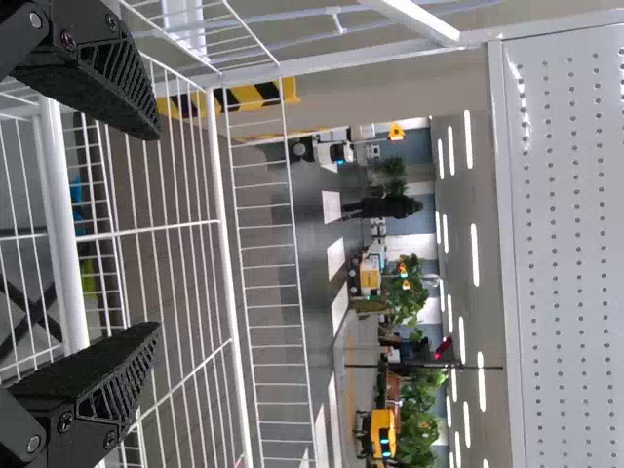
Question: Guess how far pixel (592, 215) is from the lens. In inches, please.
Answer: around 16.6 in

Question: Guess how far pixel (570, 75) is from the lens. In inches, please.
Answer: around 16.5 in

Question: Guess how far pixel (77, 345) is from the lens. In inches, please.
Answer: around 10.6 in

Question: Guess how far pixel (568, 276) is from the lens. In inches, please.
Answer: around 17.0 in

